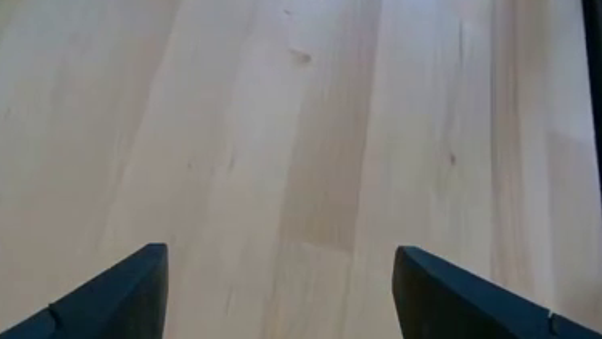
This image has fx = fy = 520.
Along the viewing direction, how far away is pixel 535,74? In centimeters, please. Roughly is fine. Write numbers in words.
Forty-four centimetres.
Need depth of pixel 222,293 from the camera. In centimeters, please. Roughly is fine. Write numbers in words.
Twenty-eight centimetres.
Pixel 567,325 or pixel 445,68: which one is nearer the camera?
Pixel 567,325.
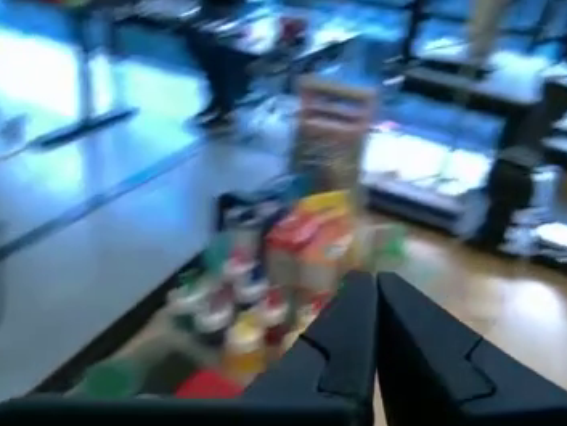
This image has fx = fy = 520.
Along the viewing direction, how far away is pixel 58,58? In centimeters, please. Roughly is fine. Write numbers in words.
Four hundred twenty centimetres.
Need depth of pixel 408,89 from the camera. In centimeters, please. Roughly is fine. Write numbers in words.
One hundred thirty-four centimetres.
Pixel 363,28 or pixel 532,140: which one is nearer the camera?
Pixel 532,140.
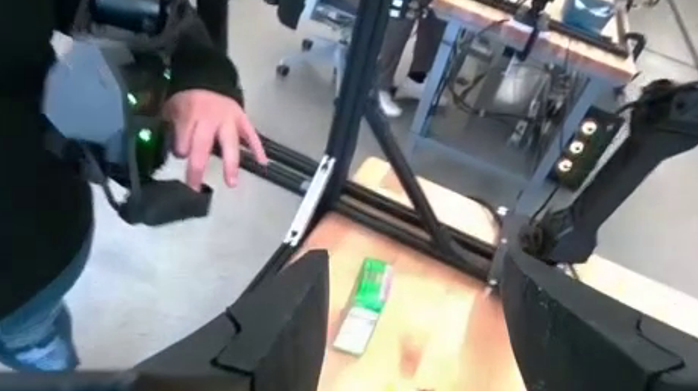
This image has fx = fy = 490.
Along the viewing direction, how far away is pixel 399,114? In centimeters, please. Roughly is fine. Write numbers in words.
Two hundred sixty-three centimetres.
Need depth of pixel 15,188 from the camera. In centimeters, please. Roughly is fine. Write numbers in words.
Fifty-three centimetres.
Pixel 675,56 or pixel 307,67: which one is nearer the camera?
Pixel 307,67.
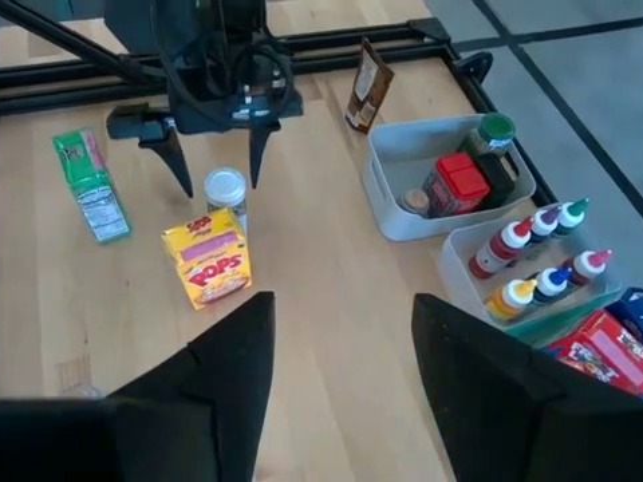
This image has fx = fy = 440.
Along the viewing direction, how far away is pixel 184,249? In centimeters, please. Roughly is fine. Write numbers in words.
Forty centimetres.
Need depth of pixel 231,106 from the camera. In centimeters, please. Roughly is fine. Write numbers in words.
Thirty-seven centimetres.
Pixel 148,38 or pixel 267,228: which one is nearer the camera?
Pixel 148,38.
